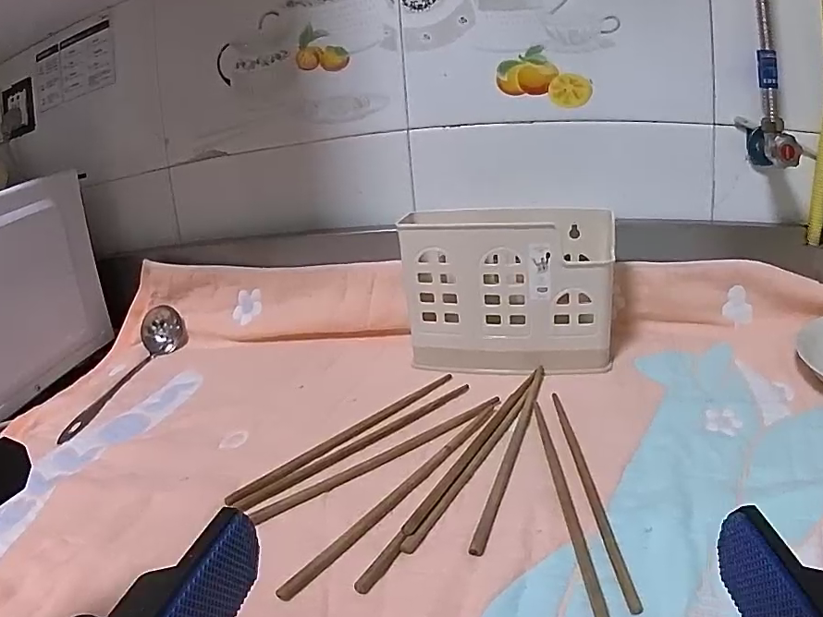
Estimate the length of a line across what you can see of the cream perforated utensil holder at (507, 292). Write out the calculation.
Physical size ≈ 19.1 cm
Edge pixels: (404, 291), (613, 291)
Size in the image = 613 - 404 = 209 px
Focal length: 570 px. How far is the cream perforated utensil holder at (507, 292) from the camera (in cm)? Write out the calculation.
Distance = focal length × physical size / size in the image = 570 × 19.1 / 209 = 52.1 cm
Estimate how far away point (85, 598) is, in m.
0.275
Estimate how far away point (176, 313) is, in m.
0.643
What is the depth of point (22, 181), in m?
0.662
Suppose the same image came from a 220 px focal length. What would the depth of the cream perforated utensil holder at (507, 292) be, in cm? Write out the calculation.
Distance = focal length × physical size / size in the image = 220 × 19.1 / 209 = 20.1 cm
